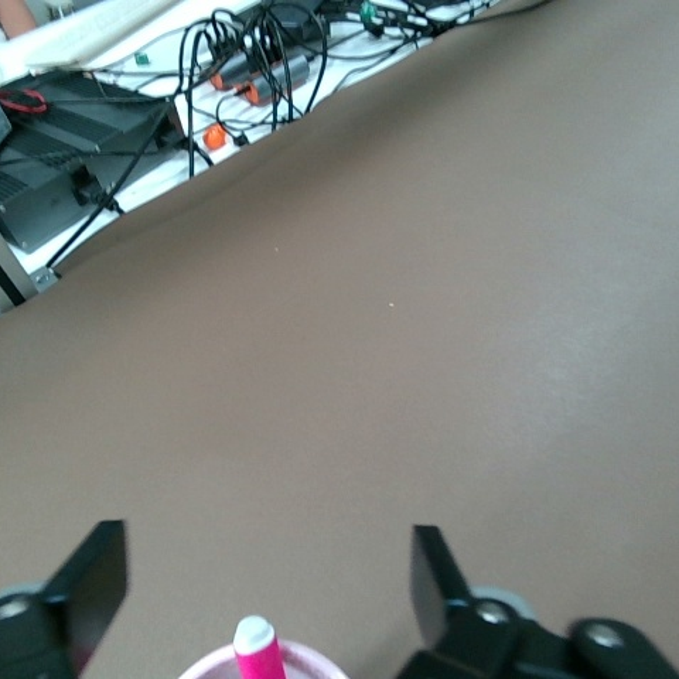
What side-to-side motion aligns the claw with the magenta pen? A rough figure will do. -> 10 millimeters left
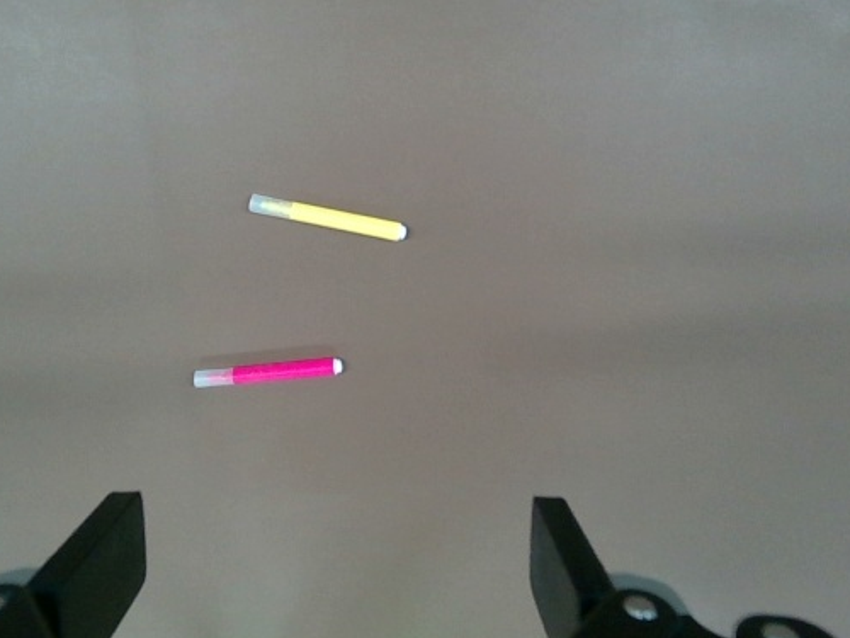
What side-to-side motion aligns the claw with the magenta pen at pixel (269,373)? A rough figure will do. -> 92 millimeters left
